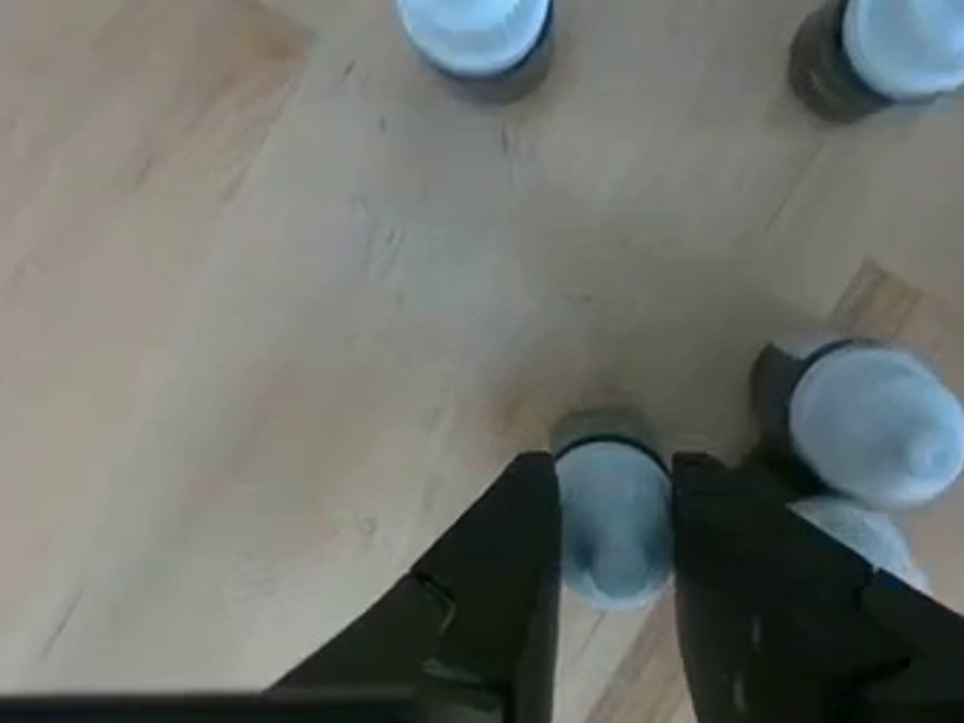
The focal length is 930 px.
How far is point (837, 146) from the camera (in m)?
0.14
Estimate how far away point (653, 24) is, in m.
0.14
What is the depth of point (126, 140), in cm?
13.9
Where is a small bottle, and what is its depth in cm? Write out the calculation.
Pixel: (852, 404)
Opposite edges: (812, 470), (909, 355)
Size in pixels = √((909 - 812)² + (470 - 355)²) = 150 px
Physical size ≈ 1.7 cm
Distance = focal length · physical size / size in pixels = 930 · 1.7 / 150 = 10.5 cm
